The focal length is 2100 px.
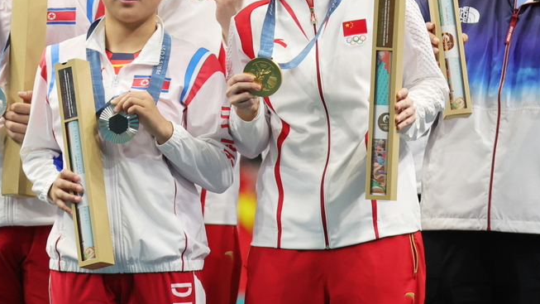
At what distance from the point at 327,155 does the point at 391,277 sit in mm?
457

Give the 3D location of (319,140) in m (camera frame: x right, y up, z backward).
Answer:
(0.16, 0.04, -6.84)

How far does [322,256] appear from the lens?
6.76 metres

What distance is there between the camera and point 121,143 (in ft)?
22.1

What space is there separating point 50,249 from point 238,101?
0.81m

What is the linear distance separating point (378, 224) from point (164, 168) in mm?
723

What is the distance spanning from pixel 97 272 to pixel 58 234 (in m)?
0.24

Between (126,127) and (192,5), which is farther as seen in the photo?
(192,5)

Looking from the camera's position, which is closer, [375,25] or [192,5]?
[375,25]

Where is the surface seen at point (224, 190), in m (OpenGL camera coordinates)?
(-0.16, -0.13, -7.24)

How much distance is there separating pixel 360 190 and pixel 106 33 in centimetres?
105

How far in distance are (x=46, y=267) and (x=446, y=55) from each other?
1590 millimetres

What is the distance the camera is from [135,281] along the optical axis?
22.0 feet

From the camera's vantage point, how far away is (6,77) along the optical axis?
296 inches

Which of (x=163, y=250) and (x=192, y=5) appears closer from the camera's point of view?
(x=163, y=250)

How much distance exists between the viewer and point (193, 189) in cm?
705

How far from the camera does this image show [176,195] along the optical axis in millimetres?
6866

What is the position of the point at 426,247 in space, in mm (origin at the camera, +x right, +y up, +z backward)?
(576, -350, -7731)

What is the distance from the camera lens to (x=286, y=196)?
684cm

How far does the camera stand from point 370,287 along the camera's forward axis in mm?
6651

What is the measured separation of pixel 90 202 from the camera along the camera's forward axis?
651 cm
